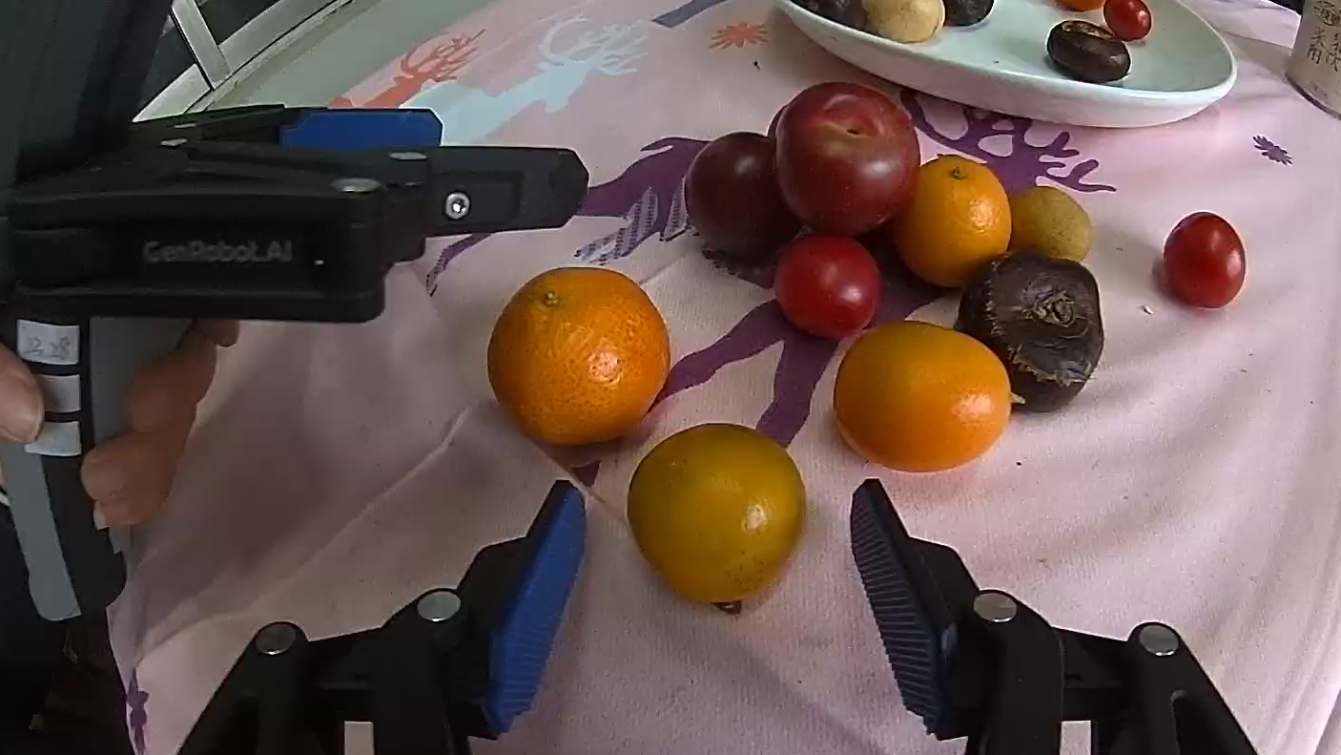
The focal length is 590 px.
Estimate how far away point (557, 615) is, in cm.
9.6
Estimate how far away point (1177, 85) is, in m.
0.21
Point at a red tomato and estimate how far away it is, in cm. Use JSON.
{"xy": [1206, 256], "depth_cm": 13.4}
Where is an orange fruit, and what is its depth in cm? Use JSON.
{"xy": [581, 342], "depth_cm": 13.1}
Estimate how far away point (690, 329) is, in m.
0.17
